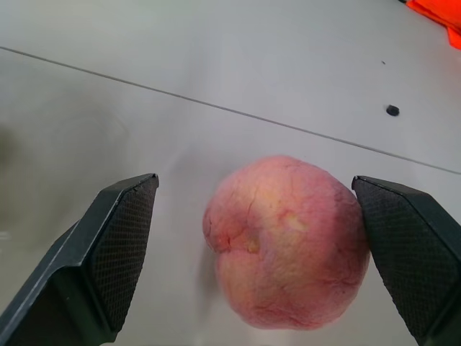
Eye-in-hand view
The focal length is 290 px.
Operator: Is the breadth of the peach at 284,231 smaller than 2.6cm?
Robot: Nope.
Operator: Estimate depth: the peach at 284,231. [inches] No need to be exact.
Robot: 3in.
